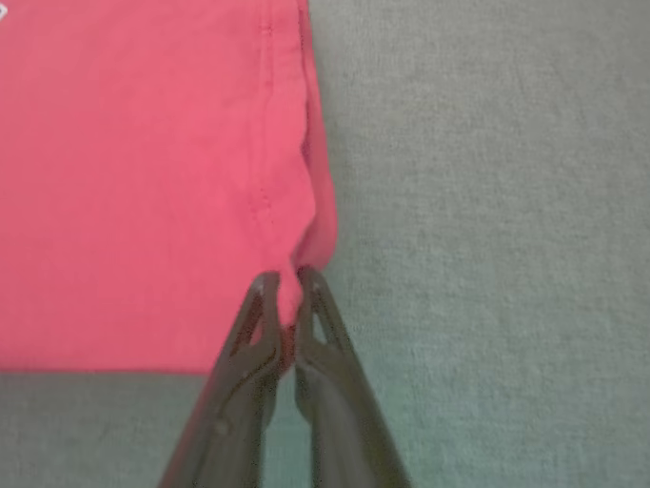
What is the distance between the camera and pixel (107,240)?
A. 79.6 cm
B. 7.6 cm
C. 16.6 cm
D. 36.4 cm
C
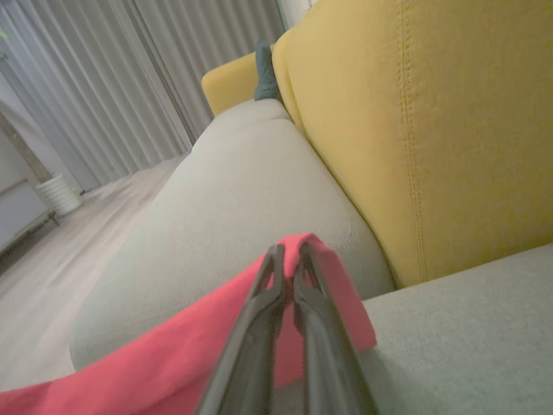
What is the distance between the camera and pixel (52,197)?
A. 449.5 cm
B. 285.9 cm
B
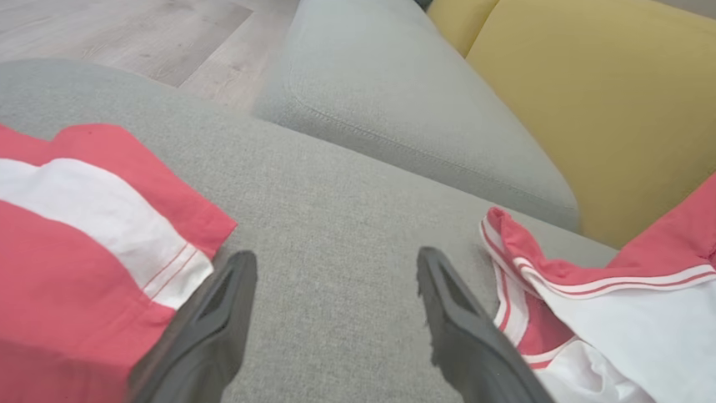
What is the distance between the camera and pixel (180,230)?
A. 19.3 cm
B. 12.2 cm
A
